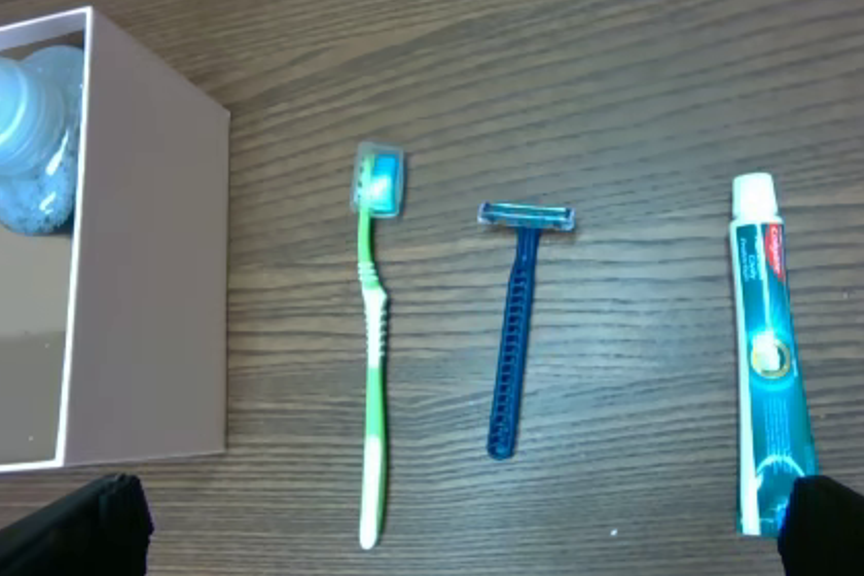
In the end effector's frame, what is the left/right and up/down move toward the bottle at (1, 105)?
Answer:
Aligning the claw with the bottle at (1, 105) in the end effector's frame takes 6.6 inches left and 1.0 inches up.
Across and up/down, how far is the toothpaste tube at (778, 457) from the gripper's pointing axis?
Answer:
Go 4.9 inches right and 4.0 inches down.
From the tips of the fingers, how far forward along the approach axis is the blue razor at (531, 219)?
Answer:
About 8.3 inches along the axis.
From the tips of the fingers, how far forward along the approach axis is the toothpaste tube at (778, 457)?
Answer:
About 5.3 inches along the axis.
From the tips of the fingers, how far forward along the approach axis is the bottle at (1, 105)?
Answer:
About 6.8 inches along the axis.
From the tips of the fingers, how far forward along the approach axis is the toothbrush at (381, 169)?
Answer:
About 9.8 inches along the axis.
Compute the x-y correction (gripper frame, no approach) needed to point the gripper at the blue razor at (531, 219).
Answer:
The gripper should go 1.3 inches right and 1.3 inches down.
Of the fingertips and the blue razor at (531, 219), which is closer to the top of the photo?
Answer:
The blue razor at (531, 219) is nearer the top of the photo than the fingertips.
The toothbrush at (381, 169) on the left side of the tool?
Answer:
Yes.
